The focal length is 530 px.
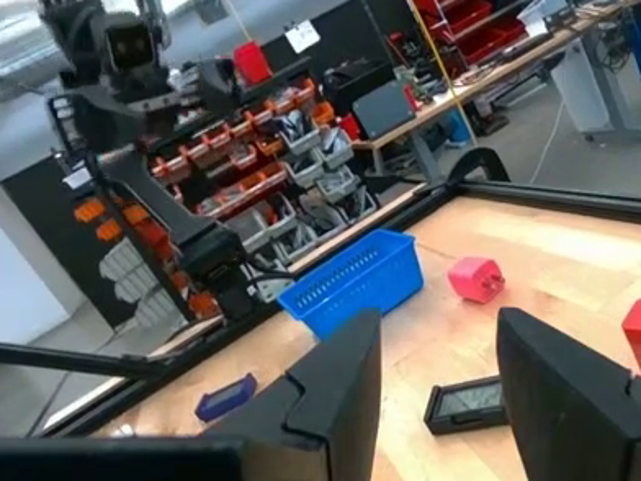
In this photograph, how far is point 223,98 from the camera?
0.53 m

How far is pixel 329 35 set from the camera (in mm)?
4868

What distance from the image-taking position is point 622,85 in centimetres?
350.5

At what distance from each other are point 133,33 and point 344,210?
6.398ft

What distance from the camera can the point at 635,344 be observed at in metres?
0.27

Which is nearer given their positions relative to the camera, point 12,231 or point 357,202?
point 357,202

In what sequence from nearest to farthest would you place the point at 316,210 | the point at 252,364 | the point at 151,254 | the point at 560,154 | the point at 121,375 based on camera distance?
the point at 252,364 < the point at 121,375 < the point at 316,210 < the point at 151,254 < the point at 560,154

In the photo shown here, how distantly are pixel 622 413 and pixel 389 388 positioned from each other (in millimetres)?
392

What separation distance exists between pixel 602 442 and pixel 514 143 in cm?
436.6

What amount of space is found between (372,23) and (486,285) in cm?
484.0

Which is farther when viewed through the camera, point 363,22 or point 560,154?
point 363,22

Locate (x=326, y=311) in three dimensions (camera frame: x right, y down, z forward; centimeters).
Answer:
(0.8, 7.2, 53.5)

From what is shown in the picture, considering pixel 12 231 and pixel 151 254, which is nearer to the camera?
pixel 151 254

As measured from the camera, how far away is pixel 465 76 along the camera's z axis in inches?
105.32

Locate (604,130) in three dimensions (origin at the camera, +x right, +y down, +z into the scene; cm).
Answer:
(175.6, -68.5, 305.6)

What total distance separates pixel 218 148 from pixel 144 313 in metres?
1.04

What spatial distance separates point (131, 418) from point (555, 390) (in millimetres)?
711

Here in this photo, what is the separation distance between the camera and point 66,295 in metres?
5.26

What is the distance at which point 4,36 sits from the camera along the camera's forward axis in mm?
4281

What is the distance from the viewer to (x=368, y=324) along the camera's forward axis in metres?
0.09

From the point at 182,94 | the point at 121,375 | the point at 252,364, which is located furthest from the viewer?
the point at 121,375

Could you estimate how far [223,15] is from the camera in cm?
493.1

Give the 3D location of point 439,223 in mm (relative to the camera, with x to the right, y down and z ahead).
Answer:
(169, -24, 730)
